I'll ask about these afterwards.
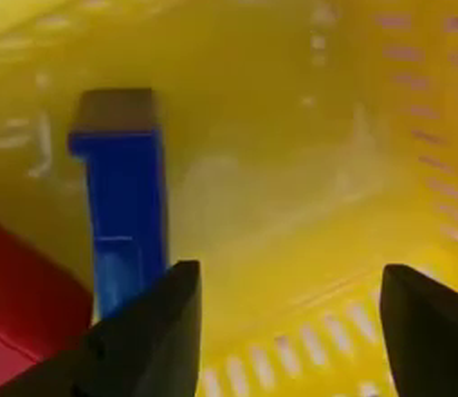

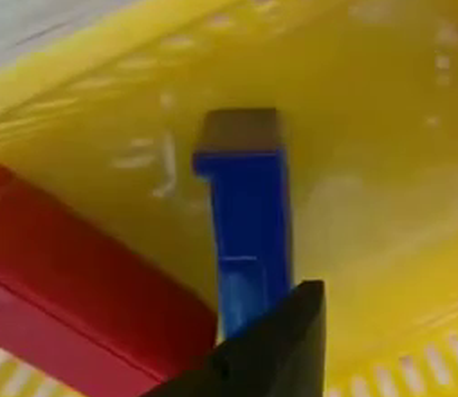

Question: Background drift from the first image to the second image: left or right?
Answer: right

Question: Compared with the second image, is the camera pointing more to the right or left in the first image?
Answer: right

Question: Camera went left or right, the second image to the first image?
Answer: right

